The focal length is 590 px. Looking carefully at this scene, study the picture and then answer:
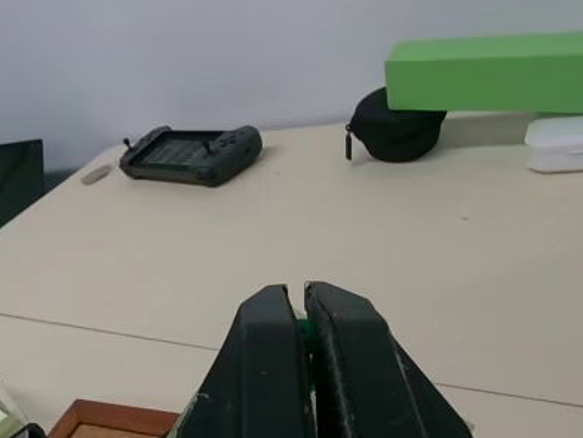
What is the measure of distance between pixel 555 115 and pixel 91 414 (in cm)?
43.2

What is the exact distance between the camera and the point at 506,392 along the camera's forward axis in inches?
12.28

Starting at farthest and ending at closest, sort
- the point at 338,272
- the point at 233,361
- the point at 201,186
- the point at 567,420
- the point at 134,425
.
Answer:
the point at 201,186 → the point at 338,272 → the point at 134,425 → the point at 567,420 → the point at 233,361

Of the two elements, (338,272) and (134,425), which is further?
(338,272)

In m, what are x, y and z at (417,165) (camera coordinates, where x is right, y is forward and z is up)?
(0.117, 0.563, 0.049)

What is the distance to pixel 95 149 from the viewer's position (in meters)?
0.930

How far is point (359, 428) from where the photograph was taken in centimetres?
6.3

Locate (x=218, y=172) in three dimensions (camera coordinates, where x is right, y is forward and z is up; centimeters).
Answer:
(-8.2, 65.3, 5.1)

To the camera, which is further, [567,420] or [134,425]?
[134,425]

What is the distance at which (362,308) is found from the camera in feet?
0.279

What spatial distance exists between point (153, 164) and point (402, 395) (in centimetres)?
68.7

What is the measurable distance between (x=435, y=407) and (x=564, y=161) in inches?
17.91

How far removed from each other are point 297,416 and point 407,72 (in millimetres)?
510

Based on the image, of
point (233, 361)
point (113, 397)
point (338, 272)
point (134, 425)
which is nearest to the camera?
point (233, 361)

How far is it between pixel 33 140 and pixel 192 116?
0.355 meters

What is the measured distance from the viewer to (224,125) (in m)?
0.798

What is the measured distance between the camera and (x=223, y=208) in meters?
0.608

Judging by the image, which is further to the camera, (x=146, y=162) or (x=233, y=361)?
(x=146, y=162)

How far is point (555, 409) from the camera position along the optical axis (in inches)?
11.60

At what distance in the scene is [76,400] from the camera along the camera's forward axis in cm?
38.2

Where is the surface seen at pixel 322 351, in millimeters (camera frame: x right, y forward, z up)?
(4, 78, -18)

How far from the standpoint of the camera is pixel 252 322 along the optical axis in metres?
0.078

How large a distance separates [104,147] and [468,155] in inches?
23.22
